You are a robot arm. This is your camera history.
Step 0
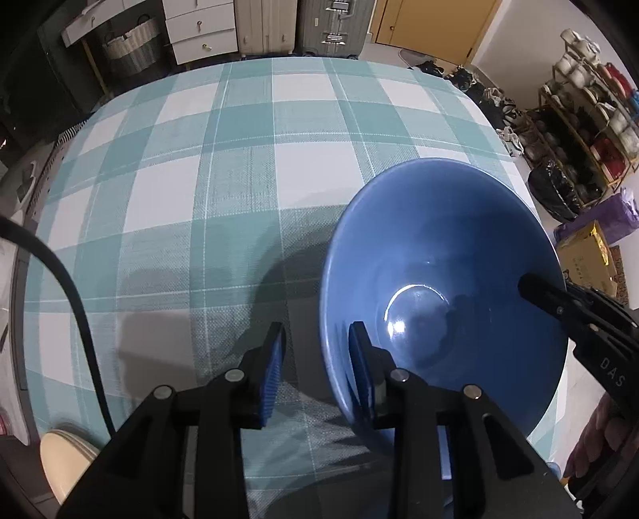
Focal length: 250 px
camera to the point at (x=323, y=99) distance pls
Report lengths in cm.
Roughly 23.8 cm.
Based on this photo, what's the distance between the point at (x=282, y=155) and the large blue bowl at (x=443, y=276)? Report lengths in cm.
Roughly 17.0 cm.
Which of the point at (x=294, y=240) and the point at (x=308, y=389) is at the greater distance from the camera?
The point at (x=294, y=240).
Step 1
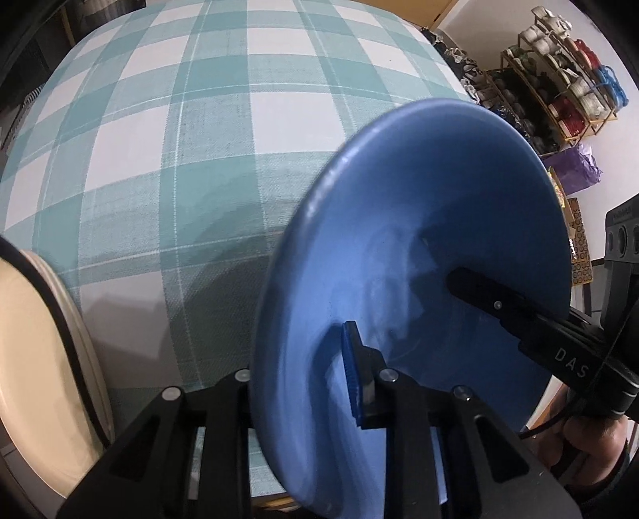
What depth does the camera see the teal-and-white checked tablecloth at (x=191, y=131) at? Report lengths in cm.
Roughly 15.3 cm.
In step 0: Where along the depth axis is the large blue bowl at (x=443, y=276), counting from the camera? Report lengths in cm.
Roughly 16.7 cm.
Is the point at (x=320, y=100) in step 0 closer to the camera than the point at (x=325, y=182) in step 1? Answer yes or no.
No.
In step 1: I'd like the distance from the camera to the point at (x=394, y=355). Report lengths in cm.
Roughly 13.9 cm.
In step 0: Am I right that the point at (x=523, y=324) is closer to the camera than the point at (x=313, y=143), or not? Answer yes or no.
Yes.
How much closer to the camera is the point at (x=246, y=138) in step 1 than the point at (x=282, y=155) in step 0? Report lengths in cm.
4.0 cm.
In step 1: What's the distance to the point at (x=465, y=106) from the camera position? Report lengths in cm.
Roughly 7.1 cm.
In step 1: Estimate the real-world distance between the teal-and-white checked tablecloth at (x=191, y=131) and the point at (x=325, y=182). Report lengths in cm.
Roughly 16.0 cm.
